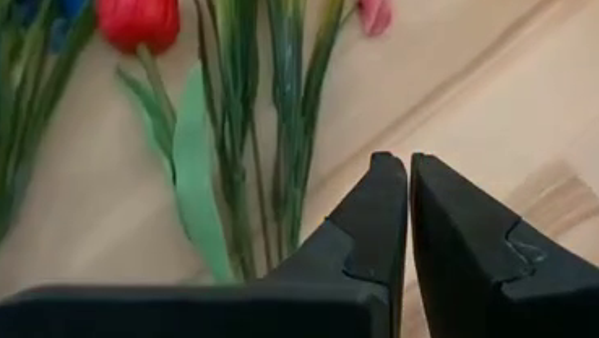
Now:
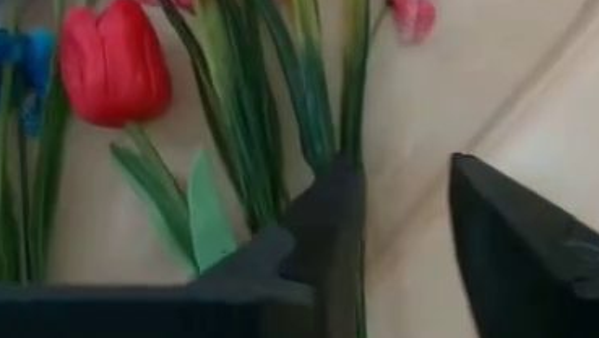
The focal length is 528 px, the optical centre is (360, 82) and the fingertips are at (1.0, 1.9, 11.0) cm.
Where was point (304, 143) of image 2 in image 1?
[275, 84]
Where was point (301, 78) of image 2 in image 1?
[283, 37]
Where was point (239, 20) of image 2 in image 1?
out of view
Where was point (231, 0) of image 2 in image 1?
out of view
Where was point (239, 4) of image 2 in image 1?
out of view
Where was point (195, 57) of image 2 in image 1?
[204, 10]
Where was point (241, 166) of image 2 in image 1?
[221, 97]
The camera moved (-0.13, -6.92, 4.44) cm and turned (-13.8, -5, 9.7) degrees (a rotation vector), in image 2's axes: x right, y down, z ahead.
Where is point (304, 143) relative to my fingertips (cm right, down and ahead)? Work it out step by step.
In image 1: (275, 84)
Lens distortion: small
Without the rotation = (275, 84) rotated by (13.8, 5, -9.7) degrees = (311, -34)
Disparity in y = -34 - 143 = -177 px
Pixels from centre = -34 - 82 = -116 px
Depth = (focal length * move down - pixels from centre * move ahead) / disparity = (528 * (-6.92) - (-116) * 4.44) / (-177) = (-3653.76 - (-515.04)) / (-177) = -3138.72 / (-177) = 17.7 cm
Right of the camera = (x - centre x) * depth / focal length = (304 - 360) * 17.7 / 528 = -1.9 cm
Down from the camera = (y - centre y) * depth / focal length = (143 - 82) * 17.7 / 528 = 2.0 cm
Offset = (right, down, depth) - fingertips = (-1.9, 2.0, 17.7) - (1.0, 1.9, 11.0) = (-2.9, 0.1, 6.7) cm
Between the fingers? no
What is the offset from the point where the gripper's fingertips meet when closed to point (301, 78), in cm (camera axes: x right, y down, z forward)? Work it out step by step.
In image 1: (283, 37)
Lens distortion: small
Without the rotation = (283, 37) rotated by (13.8, 5, -9.7) degrees = (309, -84)
Disparity in y = -84 - 78 = -162 px
Pixels from centre = -84 - 82 = -166 px
Depth = (focal length * move down - pixels from centre * move ahead) / disparity = (528 * (-6.92) - (-166) * 4.44) / (-162) = (-3653.76 - (-737.04)) / (-162) = -2916.72 / (-162) = 18.0 cm
Right of the camera = (x - centre x) * depth / focal length = (301 - 360) * 18.0 / 528 = -2.0 cm
Down from the camera = (y - centre y) * depth / focal length = (78 - 82) * 18.0 / 528 = -0.1 cm
Offset = (right, down, depth) - fingertips = (-2.0, -0.1, 18.0) - (1.0, 1.9, 11.0) = (-3.0, -2.0, 7.0) cm
Between the fingers? no
